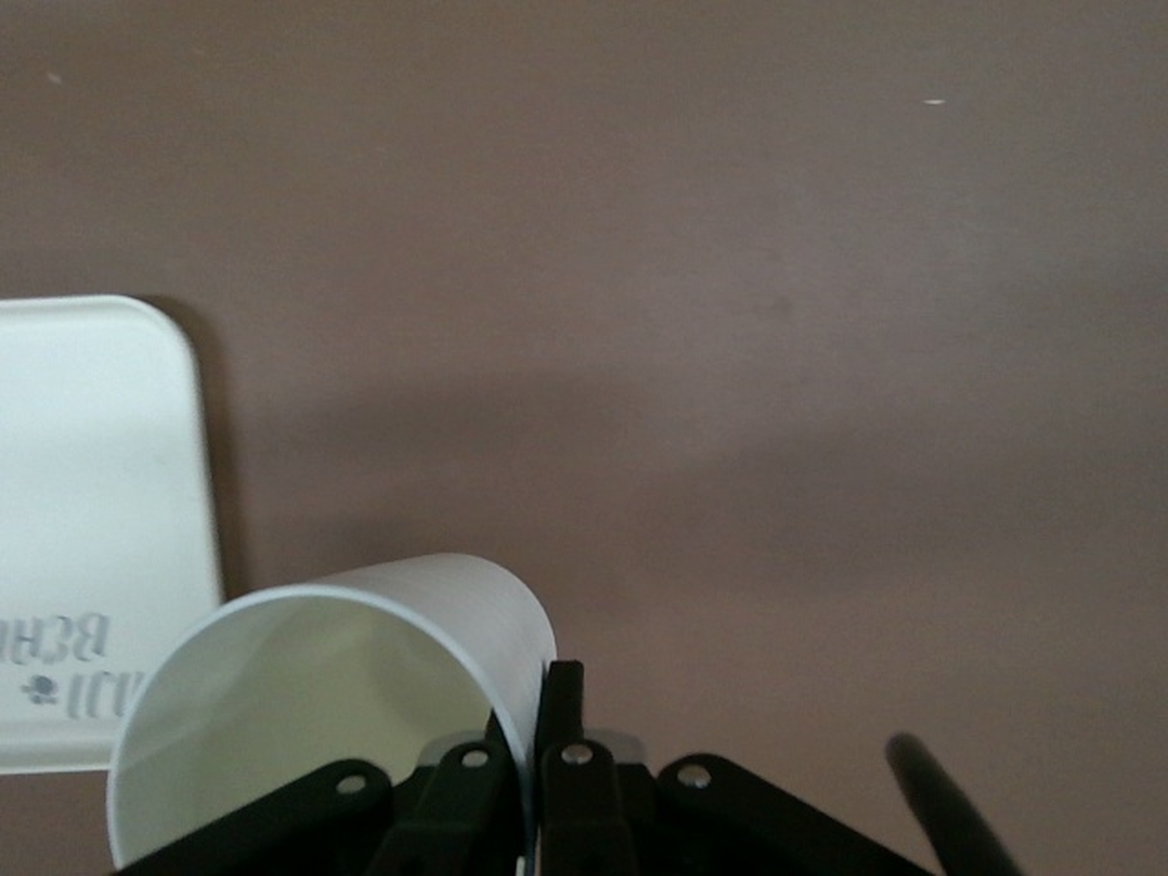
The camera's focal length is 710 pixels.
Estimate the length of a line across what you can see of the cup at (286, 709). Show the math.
True size ≈ 7.8 cm
Opposite edges: (124, 726), (541, 684)
Size in pixels = √((541 − 124)² + (726 − 684)²) = 419 px
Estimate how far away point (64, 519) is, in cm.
32.7
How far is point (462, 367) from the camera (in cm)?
31.8
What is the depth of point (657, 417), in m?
0.320
